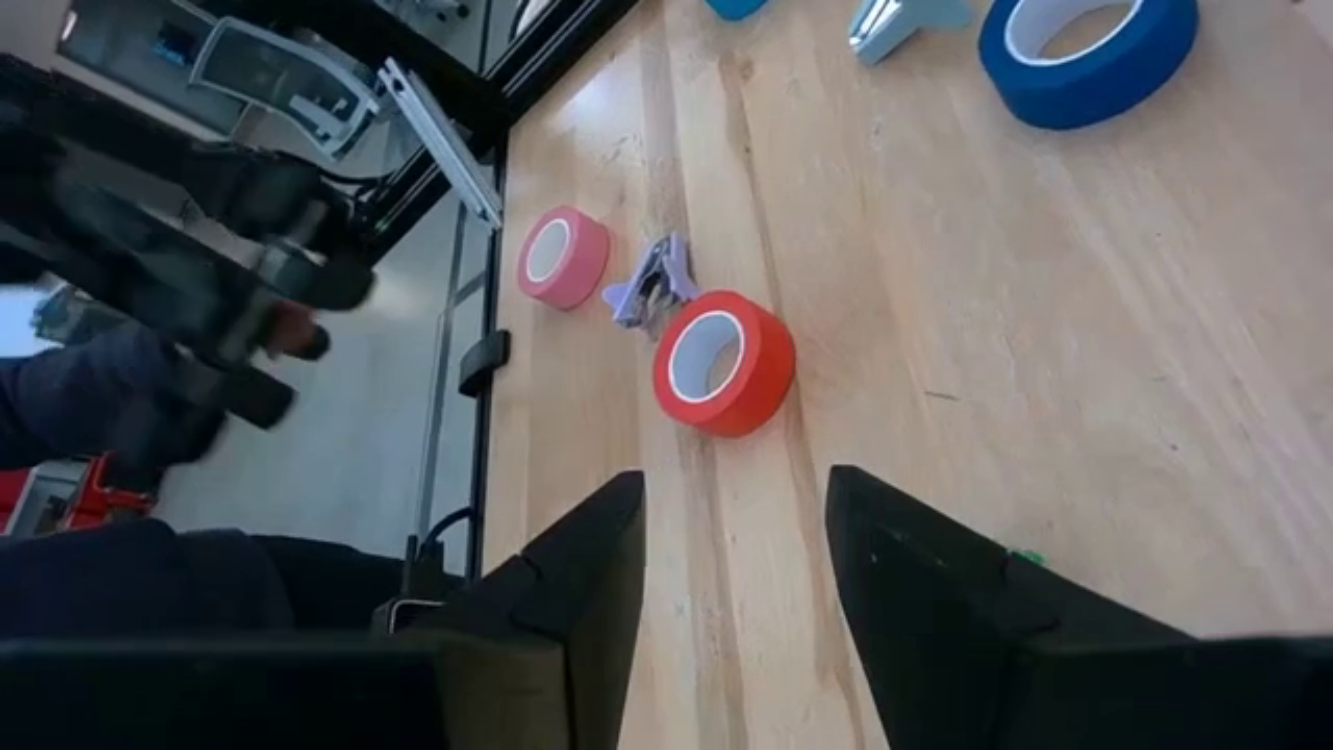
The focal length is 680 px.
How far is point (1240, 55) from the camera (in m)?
0.205
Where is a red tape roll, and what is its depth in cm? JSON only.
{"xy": [730, 405], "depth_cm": 27.5}
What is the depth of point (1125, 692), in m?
0.046
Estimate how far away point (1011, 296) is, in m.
0.231
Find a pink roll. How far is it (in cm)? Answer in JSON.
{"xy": [567, 246], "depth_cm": 40.4}
